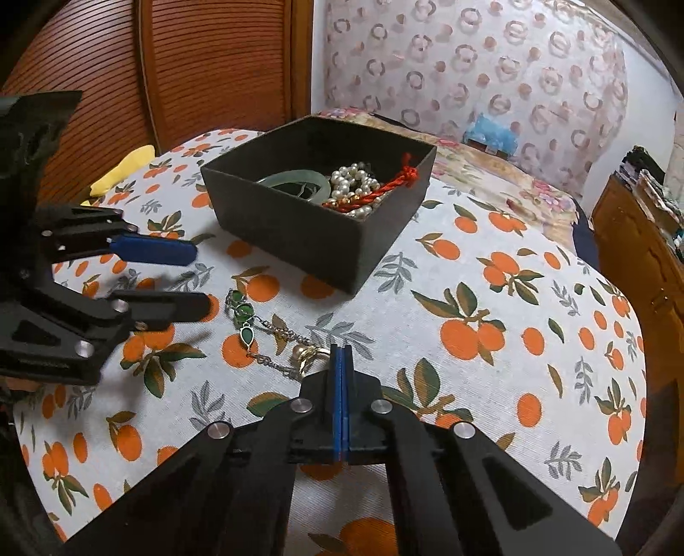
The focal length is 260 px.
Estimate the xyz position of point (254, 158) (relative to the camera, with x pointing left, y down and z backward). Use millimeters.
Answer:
(70, -106, -188)

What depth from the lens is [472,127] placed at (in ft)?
4.836

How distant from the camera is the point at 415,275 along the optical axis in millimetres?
169

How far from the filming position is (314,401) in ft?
0.279

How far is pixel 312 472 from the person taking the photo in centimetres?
9.8

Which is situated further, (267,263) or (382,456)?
(267,263)

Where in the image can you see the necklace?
(246, 335)

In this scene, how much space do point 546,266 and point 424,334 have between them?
0.146 metres

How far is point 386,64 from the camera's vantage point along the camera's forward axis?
140.9 centimetres

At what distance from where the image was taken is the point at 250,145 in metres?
0.177

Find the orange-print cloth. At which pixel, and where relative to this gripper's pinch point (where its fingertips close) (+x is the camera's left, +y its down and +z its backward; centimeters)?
(491, 273), offset (-11.1, -4.7, -4.4)

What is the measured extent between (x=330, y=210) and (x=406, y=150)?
12.2 cm

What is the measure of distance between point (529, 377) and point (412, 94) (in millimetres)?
2082

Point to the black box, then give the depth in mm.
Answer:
(316,231), 131 mm

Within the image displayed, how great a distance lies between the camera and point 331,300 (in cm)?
15.6

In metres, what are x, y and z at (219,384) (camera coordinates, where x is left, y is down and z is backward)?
(0.063, 0.050, -0.122)

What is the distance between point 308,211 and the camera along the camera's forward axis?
12.4 centimetres

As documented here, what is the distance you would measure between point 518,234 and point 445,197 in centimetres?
8.0

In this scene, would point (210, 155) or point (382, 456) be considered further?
point (210, 155)
